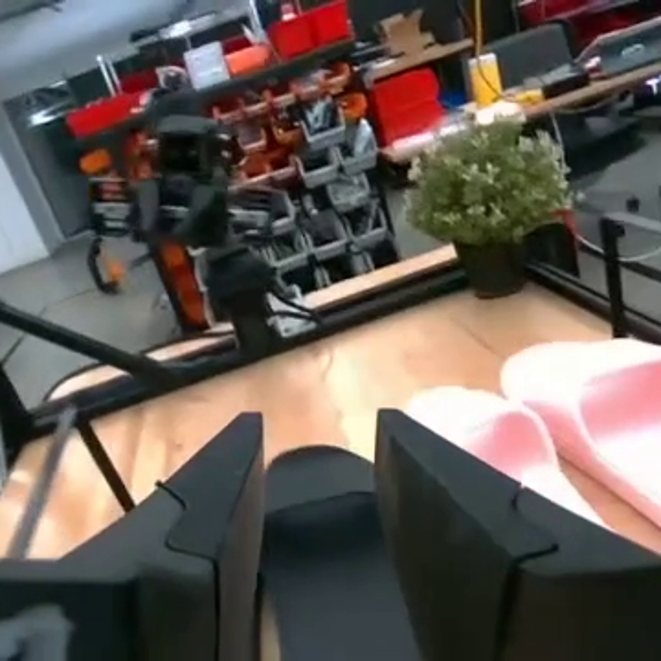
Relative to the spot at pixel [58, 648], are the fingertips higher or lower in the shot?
Higher.
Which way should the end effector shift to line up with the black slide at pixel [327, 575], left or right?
Right.
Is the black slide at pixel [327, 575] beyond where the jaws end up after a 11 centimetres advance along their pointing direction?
Yes.
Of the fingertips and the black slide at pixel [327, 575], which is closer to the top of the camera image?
The fingertips.
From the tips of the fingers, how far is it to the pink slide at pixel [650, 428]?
Roughly 36.2 centimetres.
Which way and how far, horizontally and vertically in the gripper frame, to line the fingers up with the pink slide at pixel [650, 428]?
24.1 centimetres right / 13.3 centimetres down.
